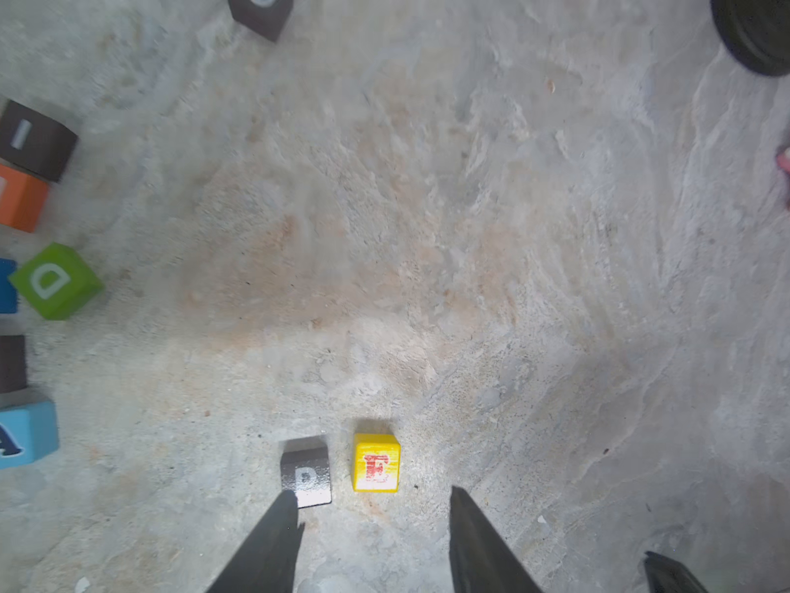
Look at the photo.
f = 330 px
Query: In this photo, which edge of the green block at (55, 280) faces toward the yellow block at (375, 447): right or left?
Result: right
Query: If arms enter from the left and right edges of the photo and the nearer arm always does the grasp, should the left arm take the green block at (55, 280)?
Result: yes
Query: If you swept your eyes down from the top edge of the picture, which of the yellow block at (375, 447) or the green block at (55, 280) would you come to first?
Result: the green block
